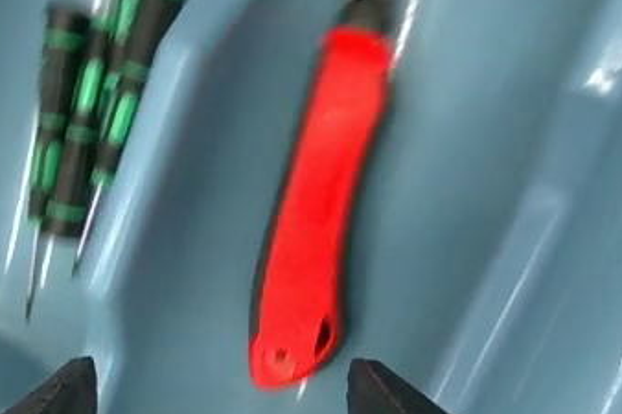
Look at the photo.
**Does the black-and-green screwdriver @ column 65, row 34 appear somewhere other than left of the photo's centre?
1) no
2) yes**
1

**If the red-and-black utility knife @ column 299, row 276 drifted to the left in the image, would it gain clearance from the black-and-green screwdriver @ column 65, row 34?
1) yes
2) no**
2

